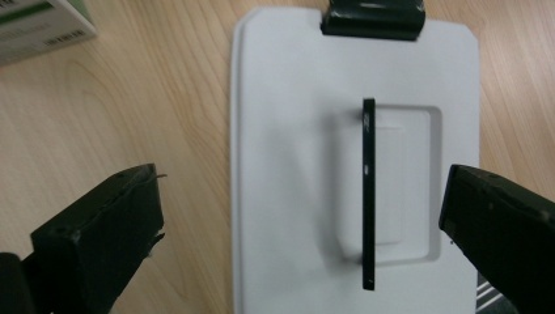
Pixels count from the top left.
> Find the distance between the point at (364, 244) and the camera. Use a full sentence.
The point at (364, 244) lies at roughly 14.7 centimeters from the camera.
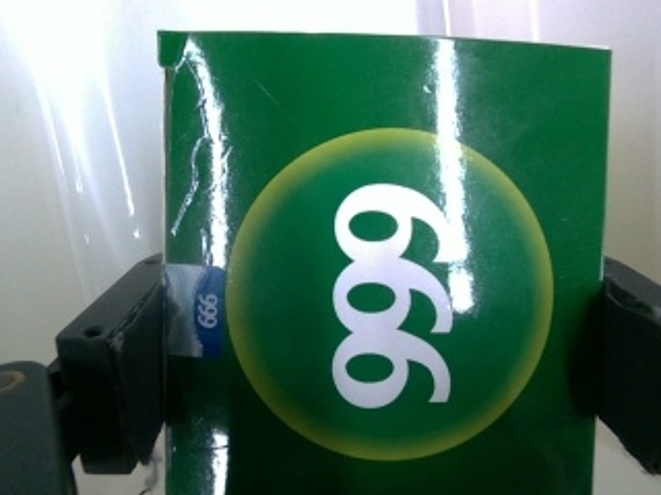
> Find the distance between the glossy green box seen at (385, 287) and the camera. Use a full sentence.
The glossy green box seen at (385, 287) lies at roughly 6.6 centimeters from the camera.
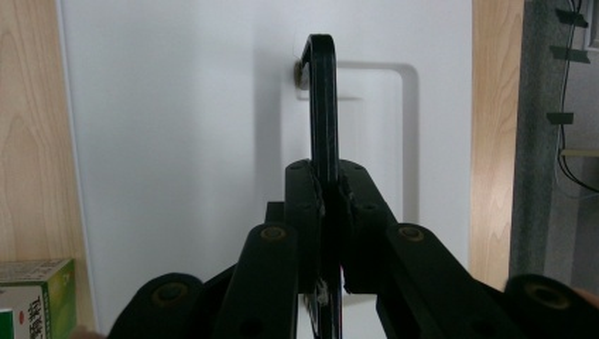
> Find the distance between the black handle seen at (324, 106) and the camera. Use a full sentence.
The black handle seen at (324, 106) lies at roughly 8.8 centimeters from the camera.
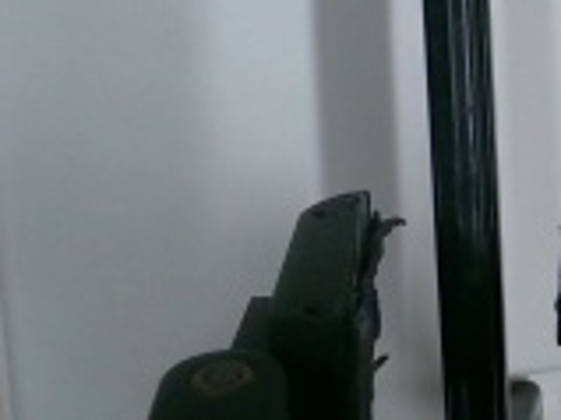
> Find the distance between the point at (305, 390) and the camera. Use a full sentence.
The point at (305, 390) lies at roughly 7.5 centimeters from the camera.
